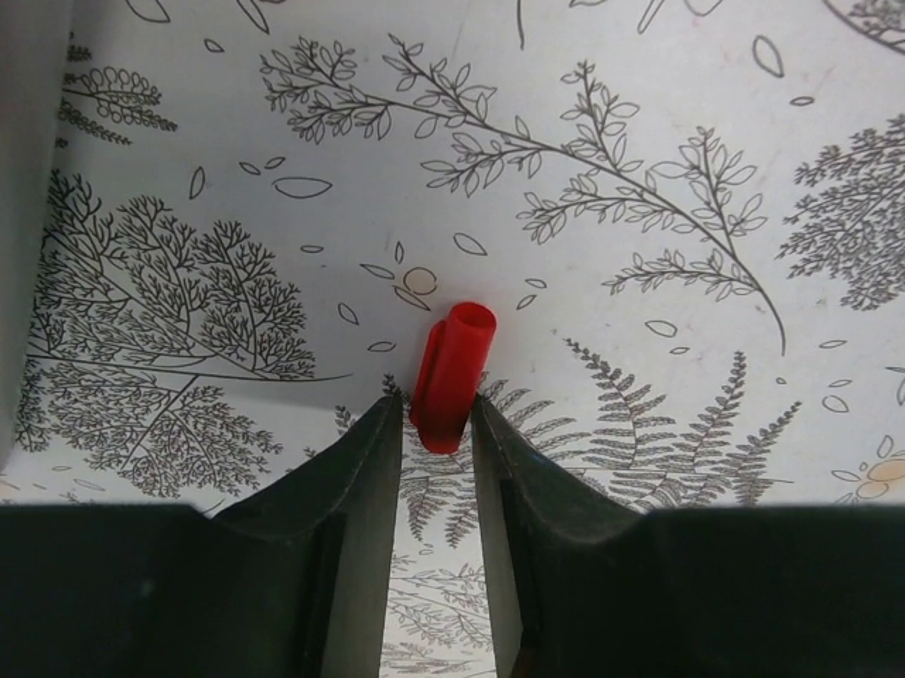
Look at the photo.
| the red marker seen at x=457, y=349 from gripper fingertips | 2.8 centimeters |
